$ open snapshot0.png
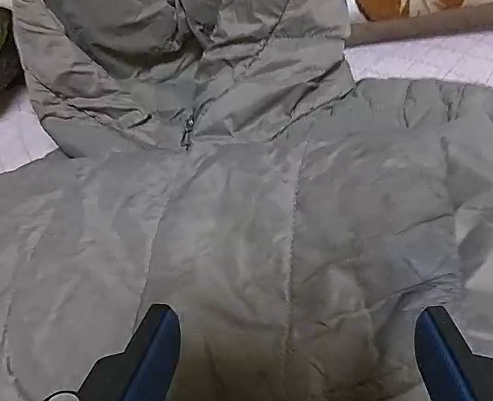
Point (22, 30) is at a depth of 13.3 in.
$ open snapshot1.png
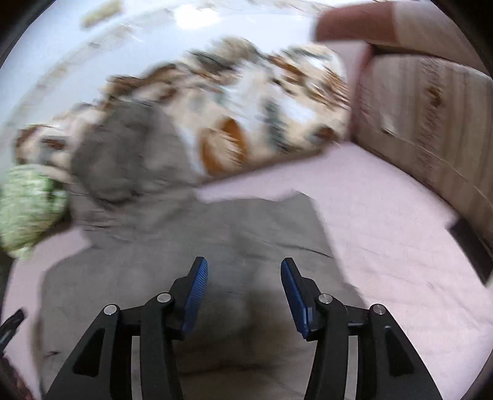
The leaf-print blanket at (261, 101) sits 14.2 in from the camera.
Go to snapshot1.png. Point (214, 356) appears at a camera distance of 5.3 in.
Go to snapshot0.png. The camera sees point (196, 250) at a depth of 8.5 in.
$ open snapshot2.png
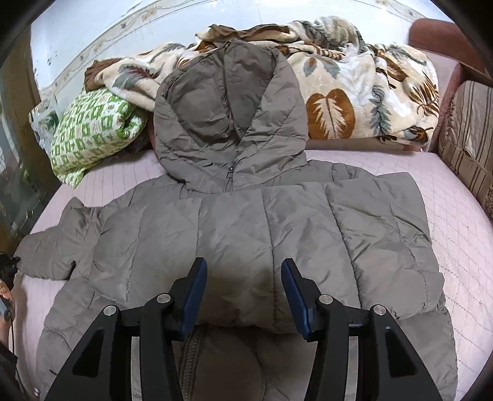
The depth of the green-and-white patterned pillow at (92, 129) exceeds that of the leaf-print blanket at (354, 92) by 1.8 in.
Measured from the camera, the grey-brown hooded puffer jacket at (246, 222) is 7.6 in away.
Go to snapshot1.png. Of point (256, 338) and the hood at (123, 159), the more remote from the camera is the hood at (123, 159).
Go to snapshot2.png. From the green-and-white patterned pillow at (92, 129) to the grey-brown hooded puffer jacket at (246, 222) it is 18.1 in.
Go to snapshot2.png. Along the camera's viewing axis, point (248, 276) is 5.9 in out.
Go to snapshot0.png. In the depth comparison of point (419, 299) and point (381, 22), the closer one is point (419, 299).
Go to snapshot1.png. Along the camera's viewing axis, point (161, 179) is 11.4 in out.
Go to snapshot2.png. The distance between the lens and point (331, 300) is 2.8 in.
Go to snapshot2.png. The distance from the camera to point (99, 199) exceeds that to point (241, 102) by 2.5 in.
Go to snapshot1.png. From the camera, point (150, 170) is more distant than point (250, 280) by 4.3 in.
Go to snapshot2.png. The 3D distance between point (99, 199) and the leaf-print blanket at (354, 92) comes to 24.6 in.
